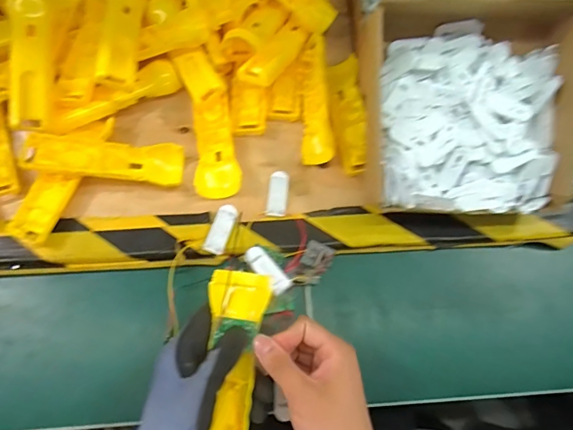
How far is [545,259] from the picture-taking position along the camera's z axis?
457mm

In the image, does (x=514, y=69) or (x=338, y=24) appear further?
(x=338, y=24)

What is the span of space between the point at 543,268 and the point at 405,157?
212 millimetres

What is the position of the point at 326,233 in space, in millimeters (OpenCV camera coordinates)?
(45, 21, 446)

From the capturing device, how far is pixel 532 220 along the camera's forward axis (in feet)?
1.496

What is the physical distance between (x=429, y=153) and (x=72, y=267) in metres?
0.405

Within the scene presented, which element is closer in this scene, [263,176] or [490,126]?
[490,126]

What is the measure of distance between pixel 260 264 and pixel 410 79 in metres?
0.253

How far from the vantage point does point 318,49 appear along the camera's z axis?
1.606ft

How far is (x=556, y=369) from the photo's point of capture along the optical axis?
41.1 cm

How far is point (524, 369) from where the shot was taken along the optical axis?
0.410 metres

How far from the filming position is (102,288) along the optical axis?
0.436 meters

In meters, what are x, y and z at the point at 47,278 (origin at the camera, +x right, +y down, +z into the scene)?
(-0.262, 0.070, 0.436)

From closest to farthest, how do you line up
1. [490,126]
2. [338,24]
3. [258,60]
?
1. [490,126]
2. [258,60]
3. [338,24]

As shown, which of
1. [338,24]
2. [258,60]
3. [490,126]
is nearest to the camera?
[490,126]

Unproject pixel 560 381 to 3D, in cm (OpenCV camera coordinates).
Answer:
(28.1, 17.2, 40.8)

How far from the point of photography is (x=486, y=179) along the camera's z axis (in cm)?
42.6

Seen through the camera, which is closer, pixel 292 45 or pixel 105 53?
pixel 105 53

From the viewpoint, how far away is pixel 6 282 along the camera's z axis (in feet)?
1.412

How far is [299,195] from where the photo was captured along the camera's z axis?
46.1 centimetres

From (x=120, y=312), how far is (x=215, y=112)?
0.828 feet

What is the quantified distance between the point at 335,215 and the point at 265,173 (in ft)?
0.319

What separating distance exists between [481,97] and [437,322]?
243 mm
